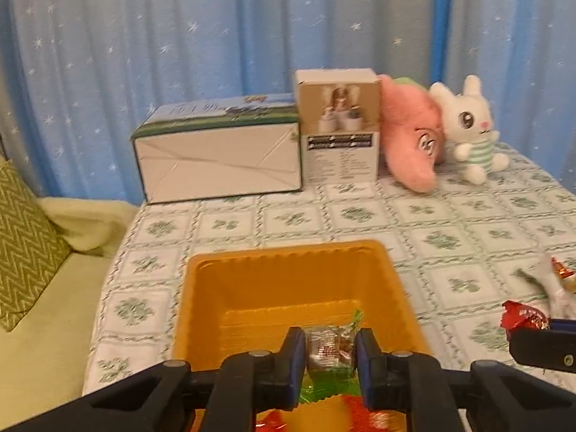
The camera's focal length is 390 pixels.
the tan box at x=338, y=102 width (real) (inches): 5.2
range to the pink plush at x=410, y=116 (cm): 65.1
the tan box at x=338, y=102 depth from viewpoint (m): 0.598
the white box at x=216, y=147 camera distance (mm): 587
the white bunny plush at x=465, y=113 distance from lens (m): 0.623
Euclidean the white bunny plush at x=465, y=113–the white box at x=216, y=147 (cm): 42.2
